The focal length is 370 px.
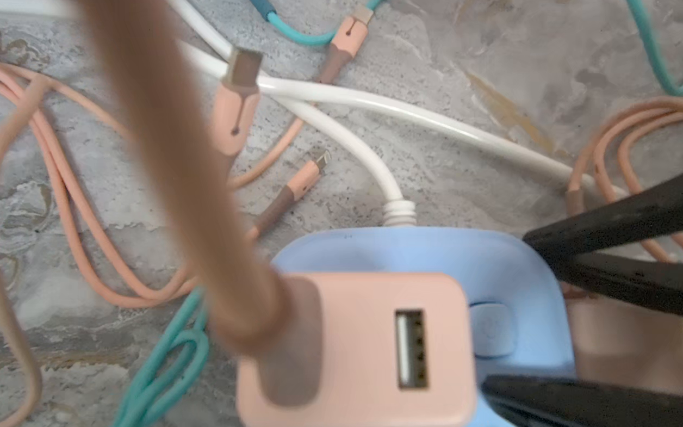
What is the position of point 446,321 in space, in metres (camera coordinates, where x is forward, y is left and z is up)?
(0.061, -0.018, -0.017)

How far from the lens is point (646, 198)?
0.302 ft

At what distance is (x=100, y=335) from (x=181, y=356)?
32mm

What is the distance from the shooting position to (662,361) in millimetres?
108

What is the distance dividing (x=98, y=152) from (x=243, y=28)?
0.08 meters

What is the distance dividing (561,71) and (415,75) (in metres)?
0.07

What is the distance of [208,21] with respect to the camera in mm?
165

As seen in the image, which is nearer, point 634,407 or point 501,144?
point 634,407

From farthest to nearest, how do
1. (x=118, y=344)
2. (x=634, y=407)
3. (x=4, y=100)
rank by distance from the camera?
(x=4, y=100) → (x=118, y=344) → (x=634, y=407)

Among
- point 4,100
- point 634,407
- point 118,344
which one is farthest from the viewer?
point 4,100

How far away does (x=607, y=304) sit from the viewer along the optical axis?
0.371ft

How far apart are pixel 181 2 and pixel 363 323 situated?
0.16 metres

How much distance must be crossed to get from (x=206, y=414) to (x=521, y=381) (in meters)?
0.10

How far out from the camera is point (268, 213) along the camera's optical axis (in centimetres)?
13.9

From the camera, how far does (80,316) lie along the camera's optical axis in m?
0.13

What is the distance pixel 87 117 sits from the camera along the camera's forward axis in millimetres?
152

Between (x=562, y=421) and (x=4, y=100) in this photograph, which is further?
(x=4, y=100)

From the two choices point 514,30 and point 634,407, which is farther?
point 514,30

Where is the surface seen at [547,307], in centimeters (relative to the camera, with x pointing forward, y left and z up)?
(10.8, -6.3, -2.7)

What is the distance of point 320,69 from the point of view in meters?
0.16

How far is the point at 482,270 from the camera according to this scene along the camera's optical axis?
11.0 cm

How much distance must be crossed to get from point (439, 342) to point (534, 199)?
11.2cm

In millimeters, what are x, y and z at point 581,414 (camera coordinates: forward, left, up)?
(70, -49, -38)
